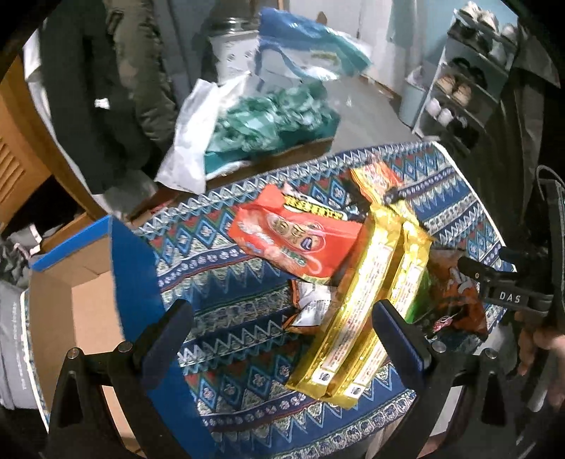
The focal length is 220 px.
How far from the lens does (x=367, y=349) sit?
0.183 metres

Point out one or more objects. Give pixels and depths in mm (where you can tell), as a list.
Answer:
- orange packet [456, 300]: 190 mm
- red packet [293, 240]: 241 mm
- patterned tablecloth [226, 293]: 259 mm
- shoe rack [470, 81]

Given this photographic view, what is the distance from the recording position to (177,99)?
35.1 centimetres

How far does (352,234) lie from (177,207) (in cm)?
25.5

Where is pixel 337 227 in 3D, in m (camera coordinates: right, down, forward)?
(0.063, -0.012, 0.239)

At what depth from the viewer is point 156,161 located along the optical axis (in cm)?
44.7

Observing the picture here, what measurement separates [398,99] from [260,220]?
167.5cm

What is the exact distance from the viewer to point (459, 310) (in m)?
0.183

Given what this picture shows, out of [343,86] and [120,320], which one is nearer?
[120,320]

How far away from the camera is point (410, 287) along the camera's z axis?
0.186 m

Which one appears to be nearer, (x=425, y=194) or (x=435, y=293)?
(x=435, y=293)

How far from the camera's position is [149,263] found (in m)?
0.264

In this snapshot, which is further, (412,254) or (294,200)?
(294,200)

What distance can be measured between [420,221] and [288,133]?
0.310 metres

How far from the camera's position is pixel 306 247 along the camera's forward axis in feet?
0.791

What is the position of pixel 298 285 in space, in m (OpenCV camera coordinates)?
(0.022, 0.061, 0.272)

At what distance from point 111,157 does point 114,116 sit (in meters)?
0.098

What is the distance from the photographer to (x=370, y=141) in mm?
975
